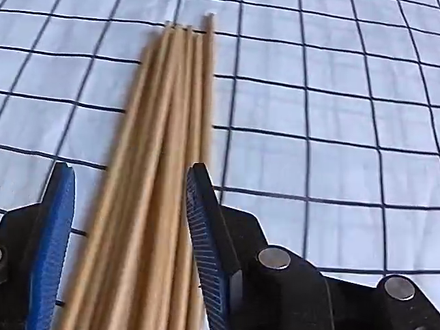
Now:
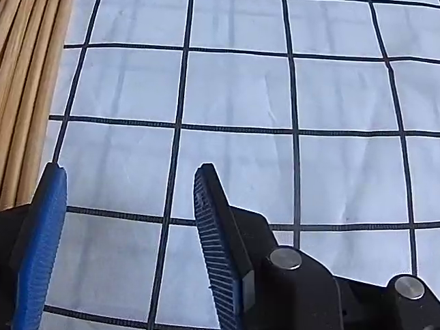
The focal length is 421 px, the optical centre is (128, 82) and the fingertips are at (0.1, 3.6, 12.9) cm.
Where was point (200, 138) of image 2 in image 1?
[320, 209]
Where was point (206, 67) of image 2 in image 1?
[322, 154]
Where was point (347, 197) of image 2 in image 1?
[415, 253]
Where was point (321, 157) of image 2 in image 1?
[399, 224]
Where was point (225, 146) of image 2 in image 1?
[338, 216]
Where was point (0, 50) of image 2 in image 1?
[163, 126]
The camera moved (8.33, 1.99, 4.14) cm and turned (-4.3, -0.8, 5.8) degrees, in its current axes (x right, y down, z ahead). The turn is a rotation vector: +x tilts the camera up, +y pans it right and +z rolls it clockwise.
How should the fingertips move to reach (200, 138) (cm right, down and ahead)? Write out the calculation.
Match in image 1: (320, 209)
Lens distortion: too large to triangulate
Estimated depth ≈ 16.0 cm
Right of the camera = (x - centre x) * depth / focal length = (200 - 128) * 16.0 / 421 = 2.7 cm
Down from the camera = (y - centre y) * depth / focal length = (138 - 82) * 16.0 / 421 = 2.1 cm
From the fingertips = (right, down, depth) - fingertips = (2.7, 2.1, 16.0) - (0.1, 3.6, 12.9) = (2.6, -1.5, 3.1) cm
Would the fingertips close on that exact spot? no
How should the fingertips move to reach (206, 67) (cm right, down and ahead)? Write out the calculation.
Match in image 1: (322, 154)
Lens distortion: too large to triangulate
Estimated depth ≈ 17.9 cm
Right of the camera = (x - centre x) * depth / focal length = (206 - 128) * 17.9 / 421 = 3.3 cm
Down from the camera = (y - centre y) * depth / focal length = (67 - 82) * 17.9 / 421 = -0.6 cm
From the fingertips = (right, down, depth) - fingertips = (3.3, -0.6, 17.9) - (0.1, 3.6, 12.9) = (3.2, -4.2, 5.0) cm
Would the fingertips close on that exact spot? no
